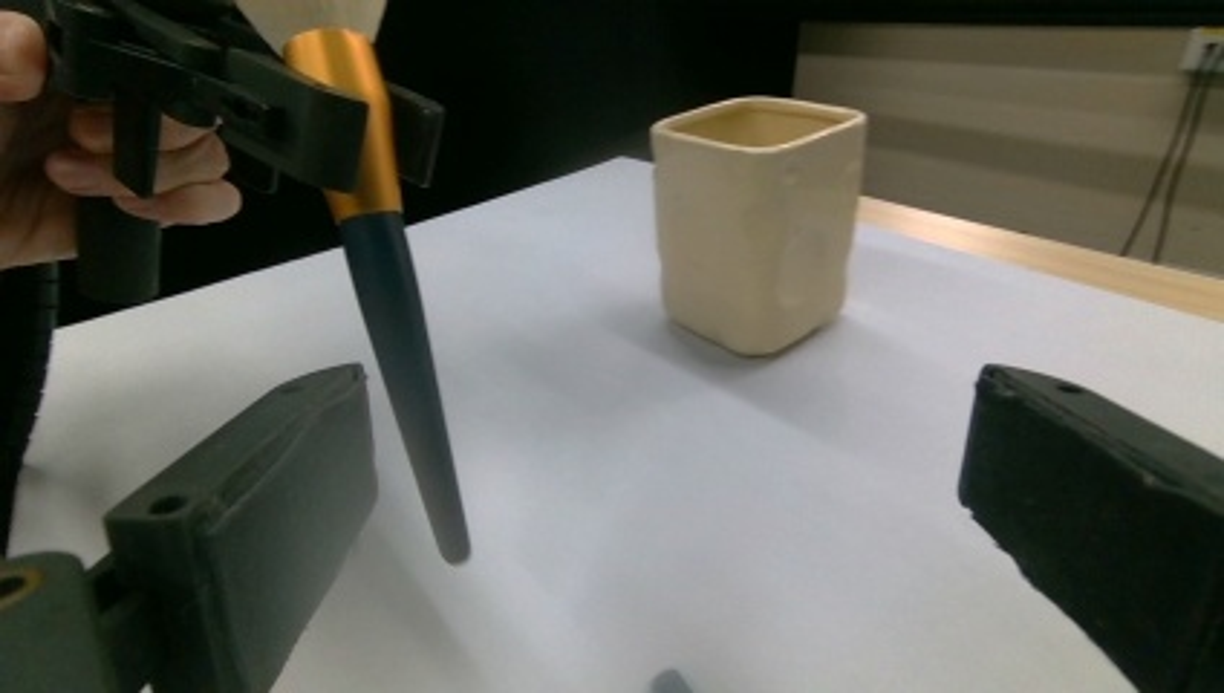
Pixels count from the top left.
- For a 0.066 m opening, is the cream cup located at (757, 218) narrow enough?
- No
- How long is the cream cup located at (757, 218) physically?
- around 0.138 m
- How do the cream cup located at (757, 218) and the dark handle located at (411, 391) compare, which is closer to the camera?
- The dark handle is nearer the lens.
